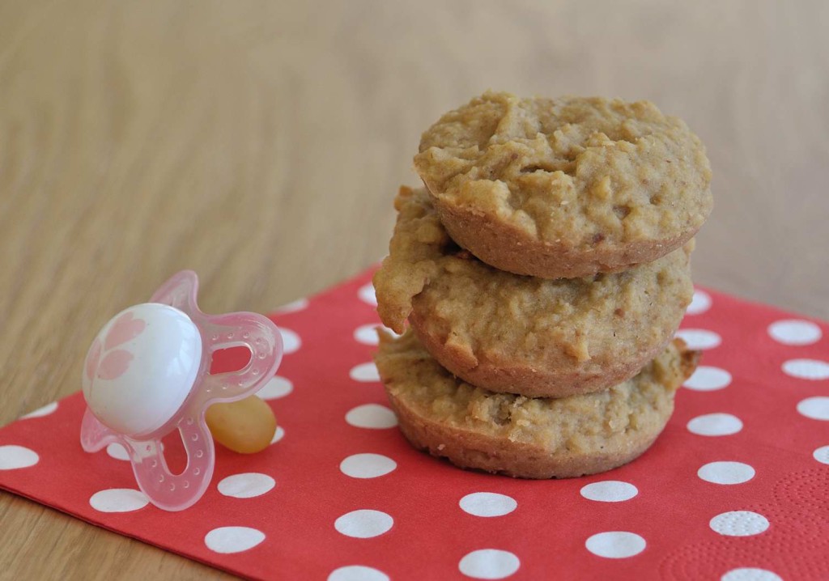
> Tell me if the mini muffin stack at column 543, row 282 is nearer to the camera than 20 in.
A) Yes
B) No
A)
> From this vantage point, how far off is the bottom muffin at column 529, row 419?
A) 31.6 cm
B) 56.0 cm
A)
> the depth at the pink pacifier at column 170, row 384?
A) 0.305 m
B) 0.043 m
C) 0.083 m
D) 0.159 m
A)
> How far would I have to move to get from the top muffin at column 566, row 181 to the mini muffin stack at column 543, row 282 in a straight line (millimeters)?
24 mm
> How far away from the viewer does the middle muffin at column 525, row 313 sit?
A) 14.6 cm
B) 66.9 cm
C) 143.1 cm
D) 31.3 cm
D)
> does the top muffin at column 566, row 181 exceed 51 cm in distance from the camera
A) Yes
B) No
B)
